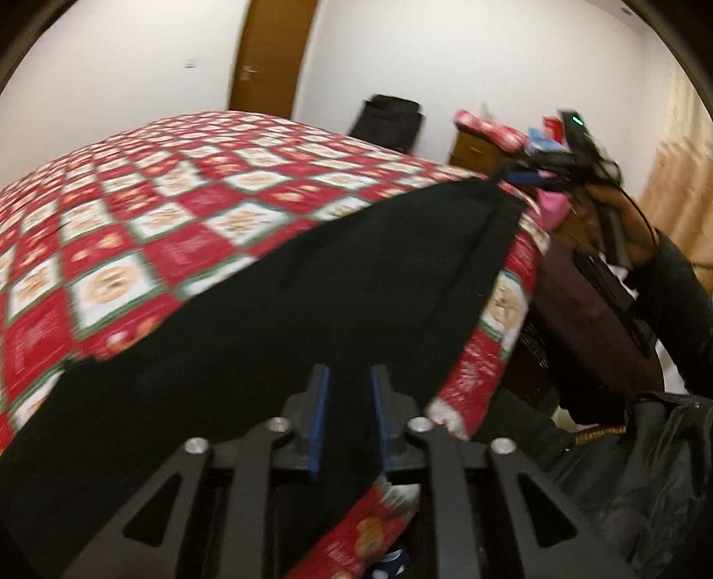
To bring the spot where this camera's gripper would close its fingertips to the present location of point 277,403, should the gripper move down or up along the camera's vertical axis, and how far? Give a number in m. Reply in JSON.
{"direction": "down", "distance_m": 0.023}

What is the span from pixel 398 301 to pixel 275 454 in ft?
0.556

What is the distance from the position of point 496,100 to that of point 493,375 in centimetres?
229.4

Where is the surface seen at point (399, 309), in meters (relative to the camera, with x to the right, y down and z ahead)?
(0.041, 0.005, 0.214)

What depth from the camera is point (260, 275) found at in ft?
0.676

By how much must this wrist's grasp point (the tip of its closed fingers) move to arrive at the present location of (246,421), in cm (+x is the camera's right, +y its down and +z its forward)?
(-5.5, 3.0, 0.1)

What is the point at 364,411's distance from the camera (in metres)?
0.158

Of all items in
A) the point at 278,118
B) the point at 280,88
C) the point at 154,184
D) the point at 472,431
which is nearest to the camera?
the point at 472,431

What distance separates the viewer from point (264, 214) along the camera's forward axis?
307mm

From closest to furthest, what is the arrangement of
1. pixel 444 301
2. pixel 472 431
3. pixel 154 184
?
pixel 472 431 < pixel 444 301 < pixel 154 184

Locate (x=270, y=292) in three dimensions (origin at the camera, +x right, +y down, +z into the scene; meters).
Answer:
(-0.058, -0.008, 0.198)

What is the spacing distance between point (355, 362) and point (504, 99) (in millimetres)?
2351

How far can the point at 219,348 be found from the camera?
0.155 metres

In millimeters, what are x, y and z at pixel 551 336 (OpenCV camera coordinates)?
(257, 42, 273)

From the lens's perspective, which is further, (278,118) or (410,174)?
(278,118)

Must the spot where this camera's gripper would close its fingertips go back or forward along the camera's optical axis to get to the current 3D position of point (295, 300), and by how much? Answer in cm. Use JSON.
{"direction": "forward", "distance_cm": 6.7}

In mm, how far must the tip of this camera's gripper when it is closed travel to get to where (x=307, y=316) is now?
71

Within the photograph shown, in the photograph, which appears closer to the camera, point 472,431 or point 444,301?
point 472,431

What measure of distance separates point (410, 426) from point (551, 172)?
1.366 feet

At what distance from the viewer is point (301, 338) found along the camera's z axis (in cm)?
17.8

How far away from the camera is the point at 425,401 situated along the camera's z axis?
0.176 metres

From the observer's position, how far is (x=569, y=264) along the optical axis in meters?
0.471

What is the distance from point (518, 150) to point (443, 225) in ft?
4.968

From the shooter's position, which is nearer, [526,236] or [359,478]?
[359,478]

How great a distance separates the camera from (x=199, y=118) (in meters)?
0.925

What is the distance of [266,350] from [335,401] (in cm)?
5.4

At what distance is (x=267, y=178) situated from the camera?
390mm
